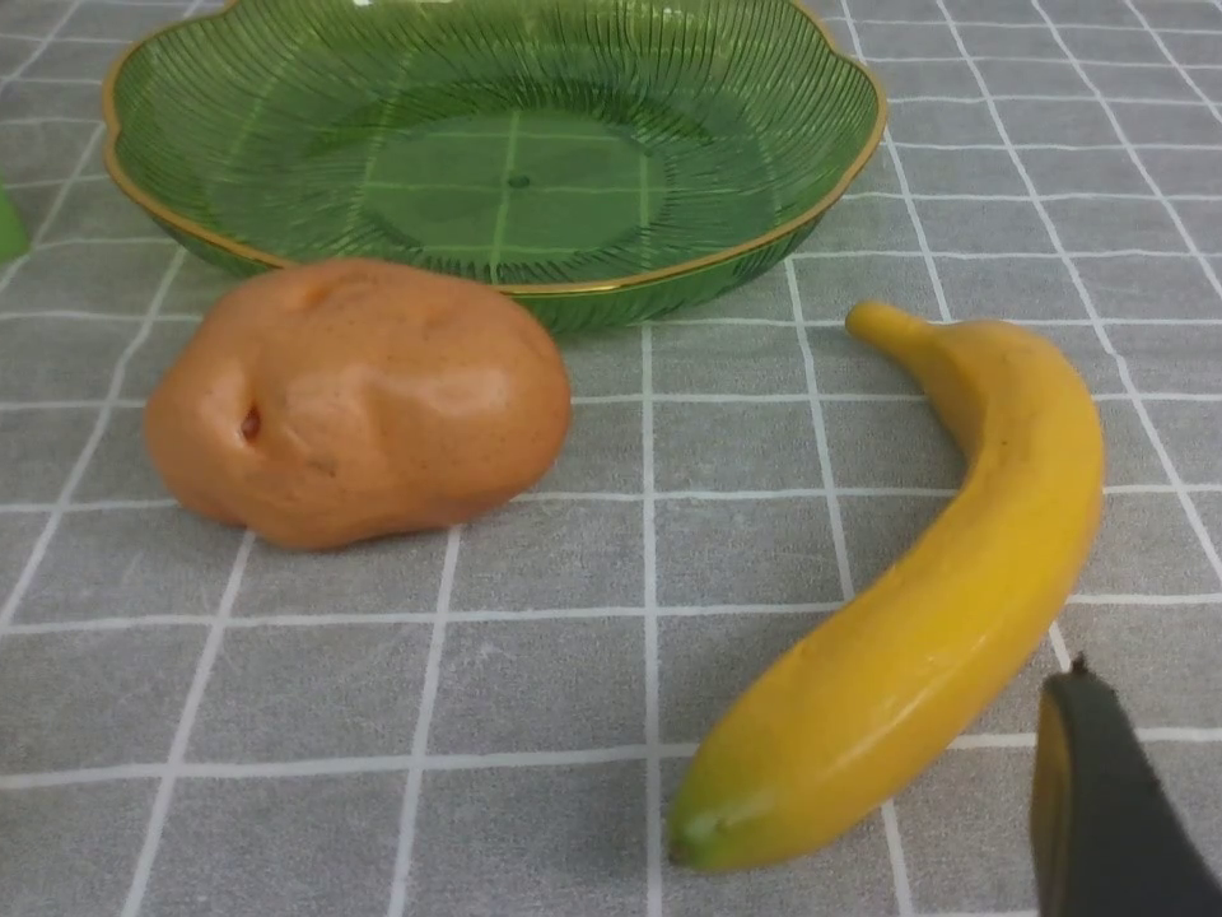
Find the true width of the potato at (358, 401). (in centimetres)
The potato at (358, 401): about 6.5 centimetres.
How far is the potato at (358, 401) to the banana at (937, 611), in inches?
Around 5.1 inches.
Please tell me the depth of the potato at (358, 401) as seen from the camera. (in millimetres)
Its depth is about 246 millimetres.
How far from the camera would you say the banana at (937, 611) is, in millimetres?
Roughly 226 millimetres.
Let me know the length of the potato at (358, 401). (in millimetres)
close to 93 millimetres
